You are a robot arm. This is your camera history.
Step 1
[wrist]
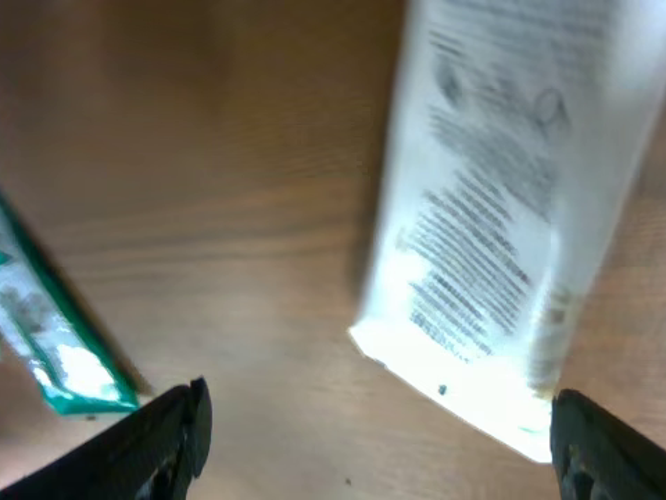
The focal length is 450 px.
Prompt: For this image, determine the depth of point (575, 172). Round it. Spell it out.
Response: Eleven centimetres.

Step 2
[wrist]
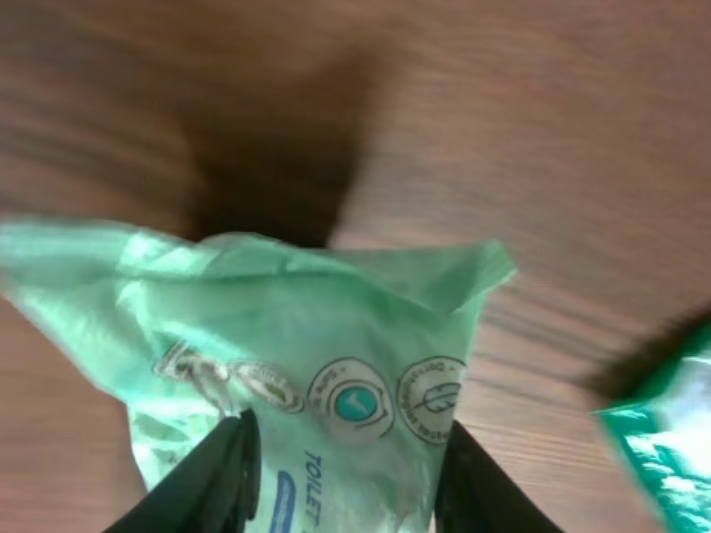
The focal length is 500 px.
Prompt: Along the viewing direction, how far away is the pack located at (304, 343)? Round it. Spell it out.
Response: Nine centimetres.

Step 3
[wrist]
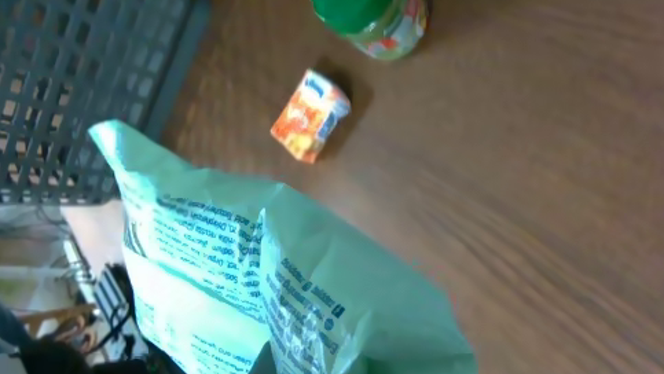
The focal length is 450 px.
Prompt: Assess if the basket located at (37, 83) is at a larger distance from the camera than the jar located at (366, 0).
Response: Yep.

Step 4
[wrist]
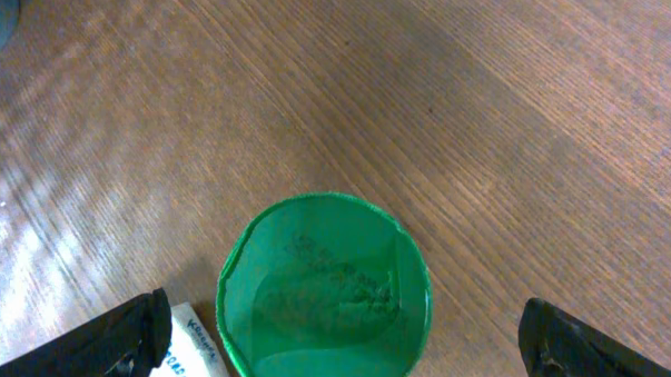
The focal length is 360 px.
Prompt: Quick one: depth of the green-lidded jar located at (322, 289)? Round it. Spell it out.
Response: Eleven centimetres.

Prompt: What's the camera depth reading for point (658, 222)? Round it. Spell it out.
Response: Eighteen centimetres.

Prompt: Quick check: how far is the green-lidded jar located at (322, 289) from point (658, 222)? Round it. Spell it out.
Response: Eighteen centimetres.

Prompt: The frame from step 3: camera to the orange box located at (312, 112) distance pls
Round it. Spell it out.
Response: Forty-three centimetres.

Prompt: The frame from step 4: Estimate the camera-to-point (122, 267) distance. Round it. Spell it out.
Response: Twenty-one centimetres.

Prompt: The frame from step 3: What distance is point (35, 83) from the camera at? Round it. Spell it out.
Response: Forty-eight centimetres.

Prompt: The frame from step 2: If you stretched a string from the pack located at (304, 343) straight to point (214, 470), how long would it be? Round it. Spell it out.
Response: Three centimetres.

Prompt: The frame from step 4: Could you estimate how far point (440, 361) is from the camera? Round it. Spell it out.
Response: Eighteen centimetres.

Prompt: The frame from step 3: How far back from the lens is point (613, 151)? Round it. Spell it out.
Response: Thirty centimetres.

